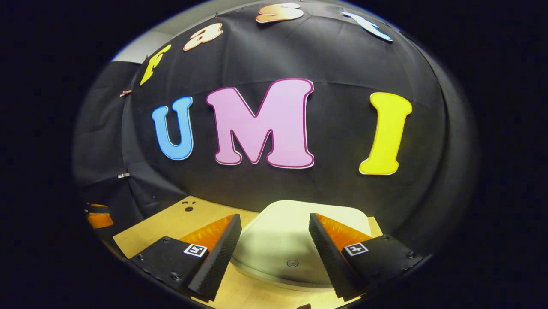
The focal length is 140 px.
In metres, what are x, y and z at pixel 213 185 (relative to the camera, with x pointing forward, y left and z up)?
(0.606, 0.295, -0.146)

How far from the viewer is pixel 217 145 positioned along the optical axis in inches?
18.96

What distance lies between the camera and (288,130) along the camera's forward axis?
1.285 ft

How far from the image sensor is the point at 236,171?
51.5 centimetres

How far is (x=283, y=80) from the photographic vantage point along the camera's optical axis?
333mm

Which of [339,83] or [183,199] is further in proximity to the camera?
[183,199]

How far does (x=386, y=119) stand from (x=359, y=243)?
0.39 m

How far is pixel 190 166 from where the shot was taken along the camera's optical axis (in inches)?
22.69

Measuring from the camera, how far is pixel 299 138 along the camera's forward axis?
0.40 metres

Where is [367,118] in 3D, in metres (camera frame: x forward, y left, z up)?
(0.307, -0.263, 0.130)

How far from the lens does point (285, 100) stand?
1.174 ft

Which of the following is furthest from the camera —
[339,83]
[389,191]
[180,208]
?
[180,208]

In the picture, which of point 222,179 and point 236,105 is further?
point 222,179

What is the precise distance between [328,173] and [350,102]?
0.846 ft

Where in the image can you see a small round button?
(292,263)

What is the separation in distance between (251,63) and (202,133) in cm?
34.2

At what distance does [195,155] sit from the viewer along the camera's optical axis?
1.745 feet

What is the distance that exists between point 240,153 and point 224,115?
6.39 inches
